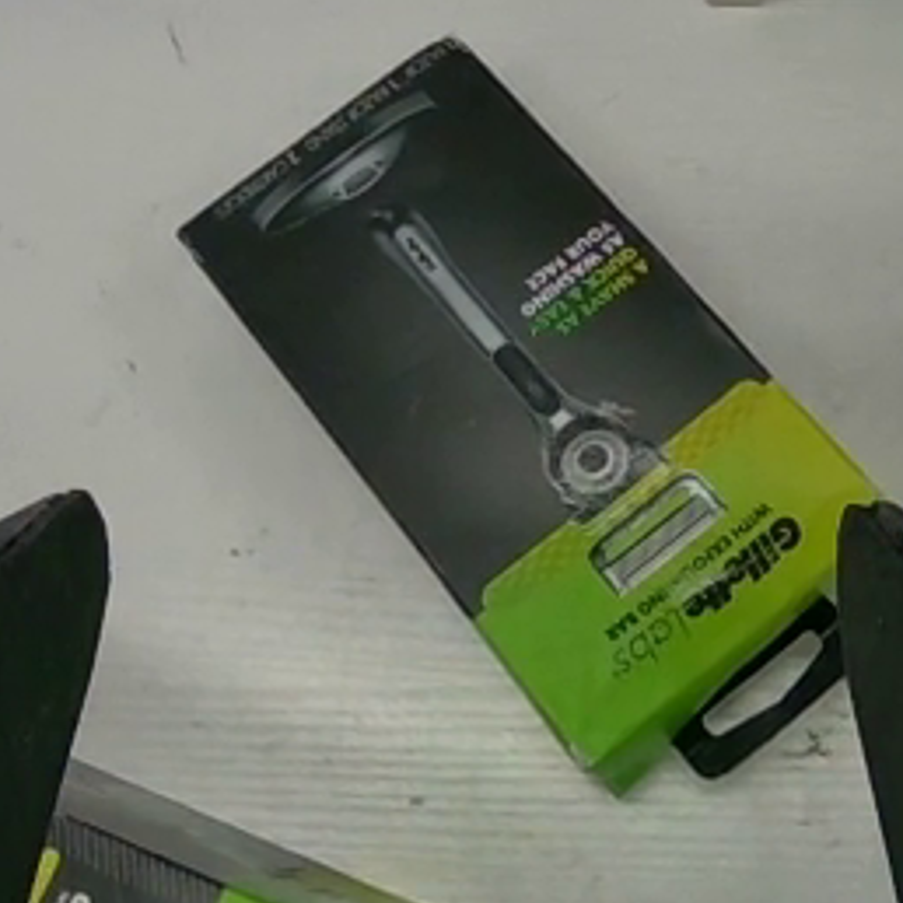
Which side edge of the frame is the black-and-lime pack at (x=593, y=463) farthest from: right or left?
left
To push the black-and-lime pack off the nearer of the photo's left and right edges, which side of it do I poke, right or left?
left
